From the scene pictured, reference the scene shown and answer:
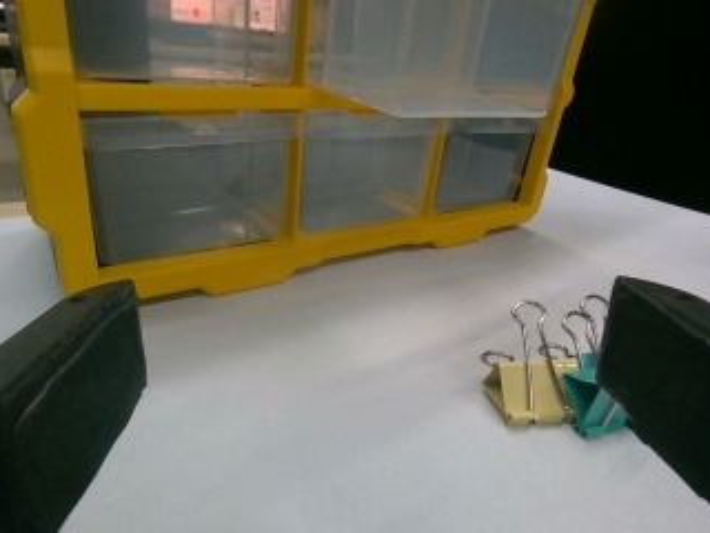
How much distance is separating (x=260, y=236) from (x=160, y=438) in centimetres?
14.9

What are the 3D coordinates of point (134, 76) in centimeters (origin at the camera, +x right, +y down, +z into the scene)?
(-10.6, -9.1, 22.2)

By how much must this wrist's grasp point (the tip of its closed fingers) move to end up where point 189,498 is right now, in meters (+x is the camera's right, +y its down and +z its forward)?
(-0.059, 0.074, 0.049)

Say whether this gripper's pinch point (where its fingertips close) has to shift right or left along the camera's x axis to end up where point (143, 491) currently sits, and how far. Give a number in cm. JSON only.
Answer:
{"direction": "left", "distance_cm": 7.6}

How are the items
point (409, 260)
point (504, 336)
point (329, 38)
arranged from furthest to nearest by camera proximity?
point (409, 260) → point (504, 336) → point (329, 38)

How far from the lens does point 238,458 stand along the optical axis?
180 mm

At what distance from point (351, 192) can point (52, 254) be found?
204mm

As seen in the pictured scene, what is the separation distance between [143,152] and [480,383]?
8.12 inches

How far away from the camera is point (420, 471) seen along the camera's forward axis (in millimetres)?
188

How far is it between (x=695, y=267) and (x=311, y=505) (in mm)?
411

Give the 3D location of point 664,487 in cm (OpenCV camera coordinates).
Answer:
(12.3, 8.8, 20.0)

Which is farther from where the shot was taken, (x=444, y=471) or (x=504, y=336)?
(x=504, y=336)

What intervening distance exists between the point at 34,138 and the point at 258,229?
133 mm

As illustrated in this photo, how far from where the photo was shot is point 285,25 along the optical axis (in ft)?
0.84

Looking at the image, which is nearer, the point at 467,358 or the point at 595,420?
the point at 595,420

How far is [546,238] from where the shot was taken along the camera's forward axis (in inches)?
17.67

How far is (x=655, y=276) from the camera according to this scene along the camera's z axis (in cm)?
40.2

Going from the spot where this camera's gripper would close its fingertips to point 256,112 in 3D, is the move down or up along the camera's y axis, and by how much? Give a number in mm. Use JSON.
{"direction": "up", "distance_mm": 91}

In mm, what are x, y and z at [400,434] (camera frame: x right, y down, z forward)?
(19, 71, 205)

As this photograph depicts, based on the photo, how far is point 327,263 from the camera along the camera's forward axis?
34.5 cm

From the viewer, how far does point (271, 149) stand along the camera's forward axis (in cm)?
28.0

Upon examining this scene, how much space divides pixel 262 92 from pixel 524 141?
0.26m

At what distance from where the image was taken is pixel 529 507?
0.18m

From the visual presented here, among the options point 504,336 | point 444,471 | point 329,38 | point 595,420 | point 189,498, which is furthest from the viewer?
point 504,336

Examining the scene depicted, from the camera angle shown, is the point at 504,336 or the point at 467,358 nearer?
the point at 467,358

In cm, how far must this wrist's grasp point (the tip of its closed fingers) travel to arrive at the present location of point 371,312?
18.1

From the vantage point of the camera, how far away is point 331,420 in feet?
0.68
